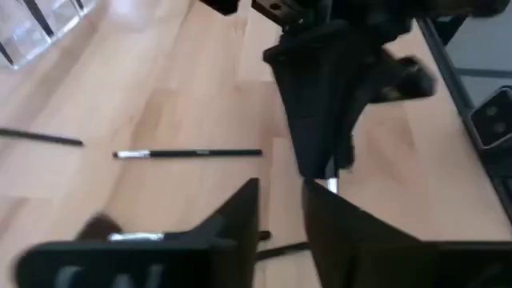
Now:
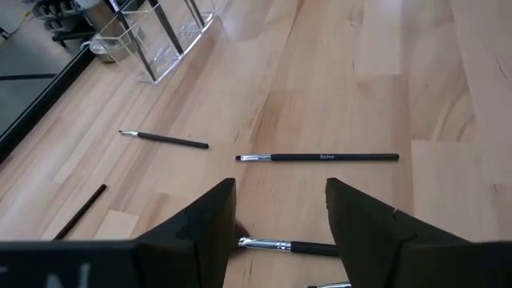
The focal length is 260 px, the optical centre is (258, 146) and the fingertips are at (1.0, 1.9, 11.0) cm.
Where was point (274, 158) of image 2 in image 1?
[152, 155]
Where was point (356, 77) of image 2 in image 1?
[235, 80]
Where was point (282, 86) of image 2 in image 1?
[165, 83]
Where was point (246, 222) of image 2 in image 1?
[121, 217]
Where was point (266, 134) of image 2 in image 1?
[146, 130]
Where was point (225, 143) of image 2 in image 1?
[101, 140]
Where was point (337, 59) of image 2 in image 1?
[220, 62]
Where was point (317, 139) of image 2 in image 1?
[194, 136]
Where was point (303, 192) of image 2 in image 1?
[179, 186]
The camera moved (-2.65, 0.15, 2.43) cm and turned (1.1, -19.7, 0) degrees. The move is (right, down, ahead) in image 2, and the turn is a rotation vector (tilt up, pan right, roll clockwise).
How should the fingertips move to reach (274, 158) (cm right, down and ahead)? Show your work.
In image 1: (152, 155)
Lens distortion: small
Corrected for the turn = (152, 155) rotated by (-1.1, 19.7, 0) degrees = (247, 159)
Disparity in x = 247 − 274 = -27 px
Pixels from centre = 247 − 258 = -11 px
Depth = (focal length × move right − pixels from centre × move ahead) / disparity = (260 × (-2.65) − (-11) × 2.43) / (-27) = (-689 − (-26.73)) / (-27) = -662.27 / (-27) = 24.5 cm
Right of the camera = (x − centre x) × depth / focal length = (274 − 258) × 24.5 / 260 = 1.5 cm
Down from the camera = (y − centre y) × depth / focal length = (158 − 146) × 24.5 / 260 = 1.1 cm
From the fingertips = (right, down, depth) − fingertips = (1.5, 1.1, 24.5) − (1.0, 1.9, 11.0) = (0.5, -0.8, 13.5) cm
Is that point where the fingertips would close? no
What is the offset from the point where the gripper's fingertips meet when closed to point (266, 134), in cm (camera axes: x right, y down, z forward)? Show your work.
In image 1: (146, 130)
Lens distortion: small
Corrected for the turn = (146, 130) rotated by (-1.1, 19.7, 0) degrees = (242, 136)
Disparity in x = 242 − 266 = -24 px
Pixels from centre = 242 − 258 = -16 px
Depth = (focal length × move right − pixels from centre × move ahead) / disparity = (260 × (-2.65) − (-16) × 2.43) / (-24) = (-689 − (-38.88)) / (-24) = -650.12 / (-24) = 27.1 cm
Right of the camera = (x − centre x) × depth / focal length = (266 − 258) × 27.1 / 260 = 0.8 cm
Down from the camera = (y − centre y) × depth / focal length = (134 − 146) × 27.1 / 260 = -1.3 cm
From the fingertips = (right, down, depth) − fingertips = (0.8, -1.3, 27.1) − (1.0, 1.9, 11.0) = (-0.2, -3.2, 16.1) cm
Is that point where the fingertips would close? no
